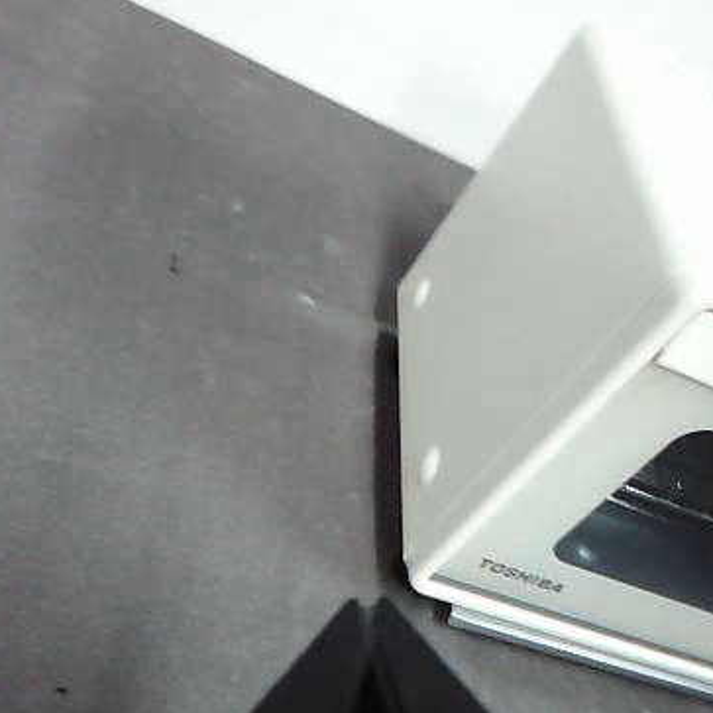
how far forward along the gripper's axis is the oven at <651, 387> relative to the finger tips
Use inches. ~6.8 inches
How far sideways must you move the gripper to be aligned with the oven at <651, 387>? Use inches. 3.6 inches right
